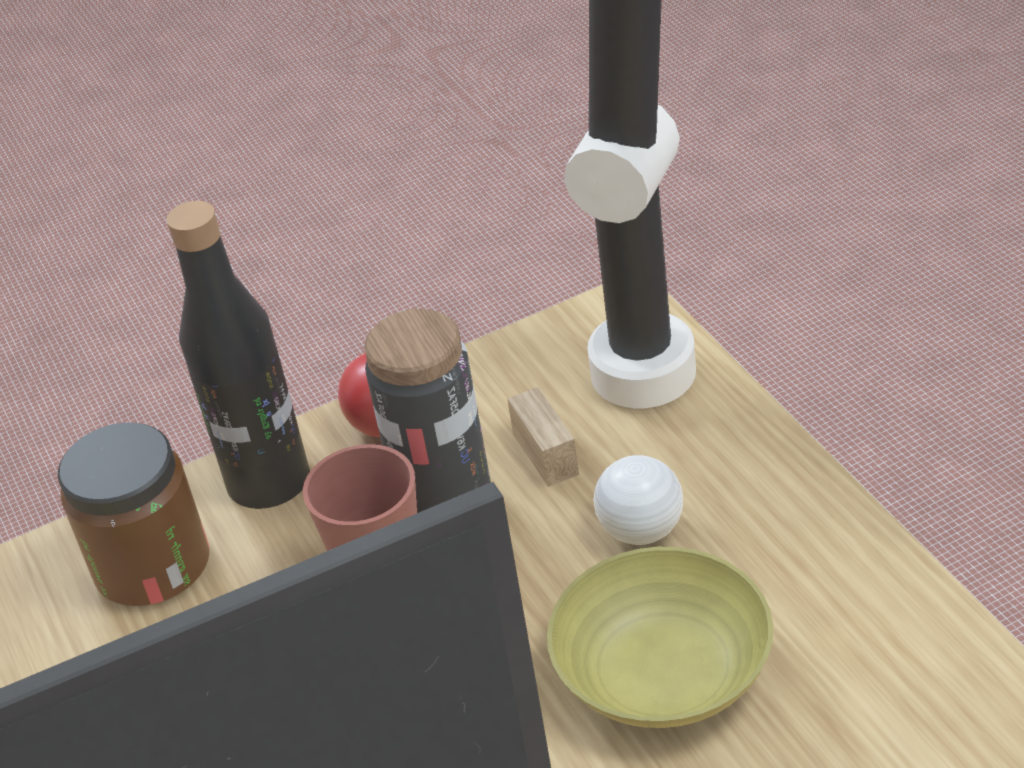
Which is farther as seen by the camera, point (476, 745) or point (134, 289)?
point (134, 289)

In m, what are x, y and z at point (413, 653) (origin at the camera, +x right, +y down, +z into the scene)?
(-0.033, 0.091, 0.622)

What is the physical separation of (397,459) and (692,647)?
8.58 inches

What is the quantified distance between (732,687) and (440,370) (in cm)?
26.1

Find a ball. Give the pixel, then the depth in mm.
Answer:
(638, 500), 1166 mm

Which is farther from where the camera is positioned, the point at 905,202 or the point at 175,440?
the point at 905,202

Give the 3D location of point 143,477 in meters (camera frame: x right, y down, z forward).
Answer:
(-0.232, 0.059, 1.162)

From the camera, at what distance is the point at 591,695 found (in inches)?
43.27

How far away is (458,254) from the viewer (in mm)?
2455

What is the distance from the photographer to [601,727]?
1.100 metres

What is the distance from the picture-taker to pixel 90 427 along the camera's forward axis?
2.284m

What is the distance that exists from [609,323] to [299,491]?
0.245 metres

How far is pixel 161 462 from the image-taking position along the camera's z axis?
3.838 feet

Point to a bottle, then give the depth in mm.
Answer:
(235, 368), 1189 mm

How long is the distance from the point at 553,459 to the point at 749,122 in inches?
57.30

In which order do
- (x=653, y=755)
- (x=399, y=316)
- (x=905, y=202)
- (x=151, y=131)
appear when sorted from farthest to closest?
1. (x=151, y=131)
2. (x=905, y=202)
3. (x=399, y=316)
4. (x=653, y=755)

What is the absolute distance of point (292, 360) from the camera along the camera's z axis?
2.333m

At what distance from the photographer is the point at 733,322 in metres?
2.285

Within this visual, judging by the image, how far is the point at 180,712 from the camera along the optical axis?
0.590 metres
